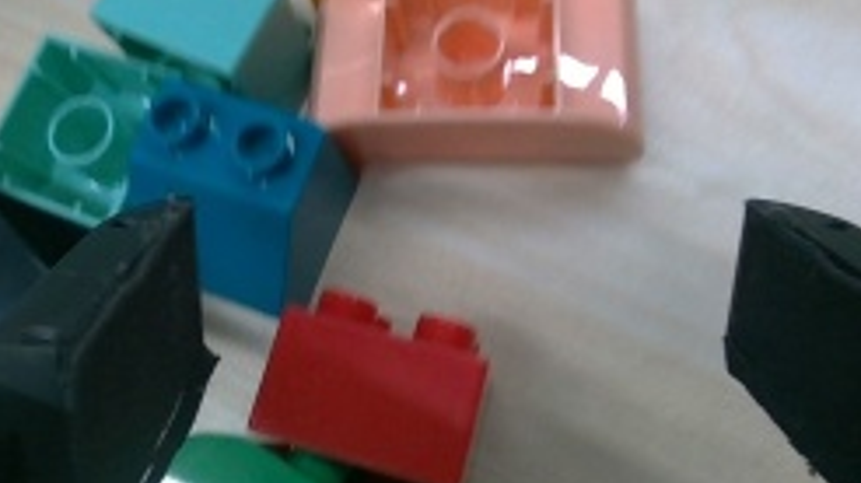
> Starting from the centre of the picture, which direction leads away from the blue brick seen at (243, 183), left or right?
Right
> In pixel coordinates where y counts downward from the top row, which of the red brick seen at (365, 393) or the blue brick seen at (243, 183) has the larger y value?
The red brick
> Scanning the photo from top to bottom, do you reach the red brick seen at (365, 393) before the blue brick seen at (243, 183)?
No
